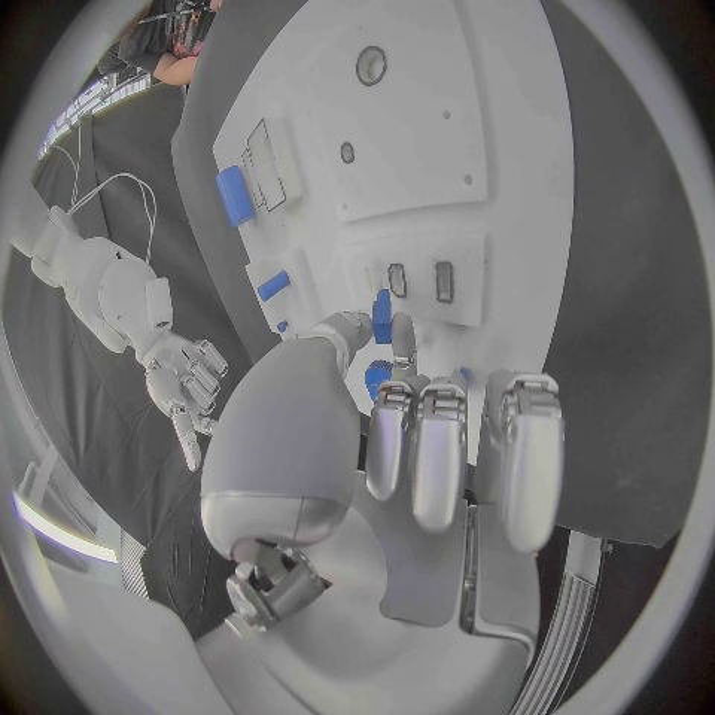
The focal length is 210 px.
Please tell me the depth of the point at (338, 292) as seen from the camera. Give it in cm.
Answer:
20.7 cm
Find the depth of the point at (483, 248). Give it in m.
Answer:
0.102 m
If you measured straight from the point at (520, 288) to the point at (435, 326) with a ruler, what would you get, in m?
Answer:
0.073 m
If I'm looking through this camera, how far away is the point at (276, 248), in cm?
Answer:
22.9 cm
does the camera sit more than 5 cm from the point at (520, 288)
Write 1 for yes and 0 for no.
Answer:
1
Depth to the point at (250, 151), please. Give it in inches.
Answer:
5.6 in
